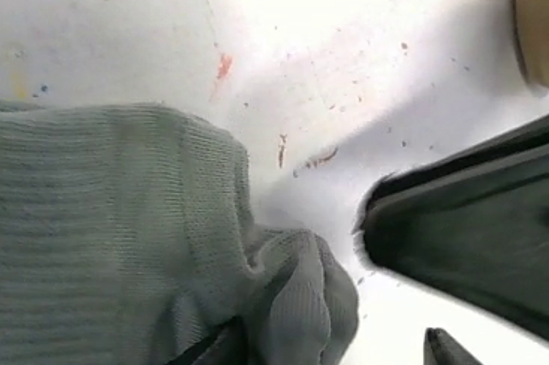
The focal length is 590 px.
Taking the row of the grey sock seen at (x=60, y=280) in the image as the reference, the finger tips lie below it.
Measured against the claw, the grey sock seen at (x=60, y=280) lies left.
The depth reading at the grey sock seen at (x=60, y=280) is 4.6 inches.
